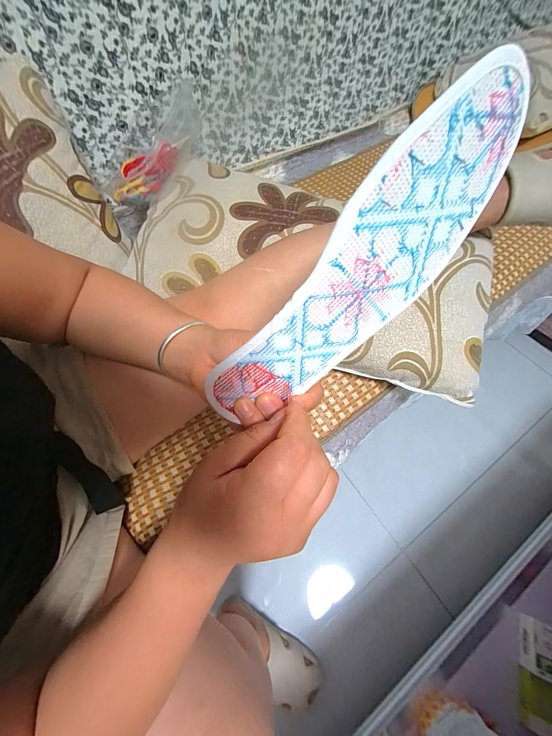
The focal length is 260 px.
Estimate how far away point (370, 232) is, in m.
0.157
